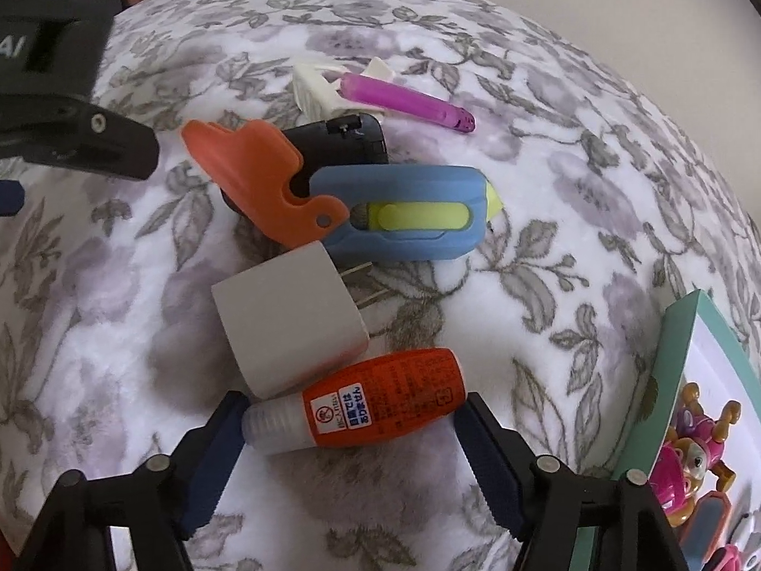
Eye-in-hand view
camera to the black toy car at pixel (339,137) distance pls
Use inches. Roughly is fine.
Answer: The black toy car at pixel (339,137) sits 5 inches from the camera.
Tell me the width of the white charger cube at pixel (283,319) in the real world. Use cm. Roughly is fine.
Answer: To fit around the white charger cube at pixel (283,319), the fingers should spread 4 centimetres.
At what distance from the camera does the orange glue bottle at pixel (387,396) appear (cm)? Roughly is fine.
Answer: The orange glue bottle at pixel (387,396) appears at a camera distance of 10 centimetres.
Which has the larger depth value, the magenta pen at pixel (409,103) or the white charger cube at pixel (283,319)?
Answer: Of the magenta pen at pixel (409,103) and the white charger cube at pixel (283,319), the more remote from the camera is the magenta pen.
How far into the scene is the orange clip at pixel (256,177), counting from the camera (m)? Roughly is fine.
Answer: Relative to the camera, the orange clip at pixel (256,177) sits at a depth of 0.11 metres.
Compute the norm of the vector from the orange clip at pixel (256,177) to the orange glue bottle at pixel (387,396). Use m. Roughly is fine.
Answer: The actual distance between the orange clip at pixel (256,177) and the orange glue bottle at pixel (387,396) is close to 0.09 metres.
